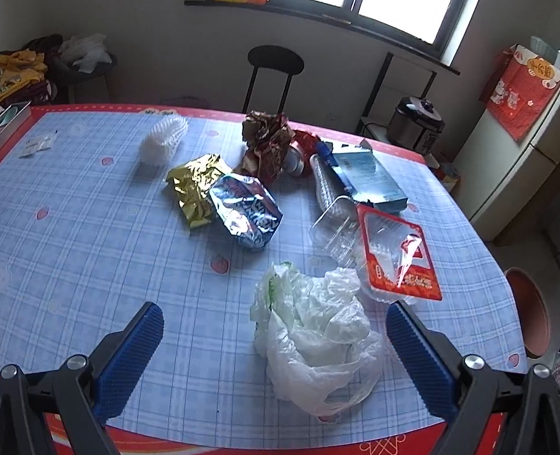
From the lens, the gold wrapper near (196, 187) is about 400mm away.
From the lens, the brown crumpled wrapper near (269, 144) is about 429mm away.
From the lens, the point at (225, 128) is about 563mm away.
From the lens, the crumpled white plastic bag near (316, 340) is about 254mm away.
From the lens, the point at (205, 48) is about 1053mm away.
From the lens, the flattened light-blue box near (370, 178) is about 495mm away.
